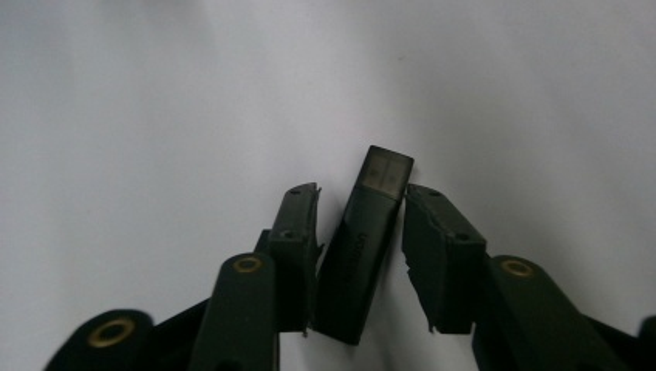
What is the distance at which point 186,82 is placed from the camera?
0.14m

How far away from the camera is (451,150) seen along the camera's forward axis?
12.0 centimetres

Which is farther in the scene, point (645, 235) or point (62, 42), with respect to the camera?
point (62, 42)

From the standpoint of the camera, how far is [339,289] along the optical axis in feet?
0.33

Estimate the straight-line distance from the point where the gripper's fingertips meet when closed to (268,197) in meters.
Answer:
0.03

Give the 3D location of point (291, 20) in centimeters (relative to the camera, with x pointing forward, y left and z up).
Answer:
(14.0, 1.5, 6.9)

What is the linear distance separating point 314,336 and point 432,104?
0.09m

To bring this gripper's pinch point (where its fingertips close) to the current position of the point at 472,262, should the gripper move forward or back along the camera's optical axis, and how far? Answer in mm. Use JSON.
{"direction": "back", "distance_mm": 46}

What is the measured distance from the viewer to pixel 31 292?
0.12m

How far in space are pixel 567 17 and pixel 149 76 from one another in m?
0.17

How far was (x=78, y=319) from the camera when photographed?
11.2 cm

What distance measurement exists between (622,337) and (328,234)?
0.253 ft

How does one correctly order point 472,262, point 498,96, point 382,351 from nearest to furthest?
point 472,262 → point 382,351 → point 498,96

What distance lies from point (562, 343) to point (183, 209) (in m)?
0.11

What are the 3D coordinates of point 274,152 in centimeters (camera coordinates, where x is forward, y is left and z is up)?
(12.4, 1.9, 1.2)

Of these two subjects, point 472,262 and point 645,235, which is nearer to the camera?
point 472,262

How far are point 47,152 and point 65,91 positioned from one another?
2.6 centimetres

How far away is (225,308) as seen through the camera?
0.05 meters

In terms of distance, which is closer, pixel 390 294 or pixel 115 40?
pixel 390 294

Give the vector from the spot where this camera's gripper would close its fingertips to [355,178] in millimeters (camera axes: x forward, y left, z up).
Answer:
(7, -1, 9)

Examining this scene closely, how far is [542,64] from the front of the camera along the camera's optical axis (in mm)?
128

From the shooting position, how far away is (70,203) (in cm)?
12.3

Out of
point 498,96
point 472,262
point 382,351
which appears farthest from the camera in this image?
point 498,96

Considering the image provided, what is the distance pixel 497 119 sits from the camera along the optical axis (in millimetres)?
123

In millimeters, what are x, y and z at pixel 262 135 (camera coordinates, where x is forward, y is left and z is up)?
(127, 25, 19)

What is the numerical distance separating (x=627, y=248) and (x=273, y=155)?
122mm

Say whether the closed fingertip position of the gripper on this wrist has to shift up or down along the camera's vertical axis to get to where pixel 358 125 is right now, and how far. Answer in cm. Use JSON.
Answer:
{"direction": "up", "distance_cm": 2.9}
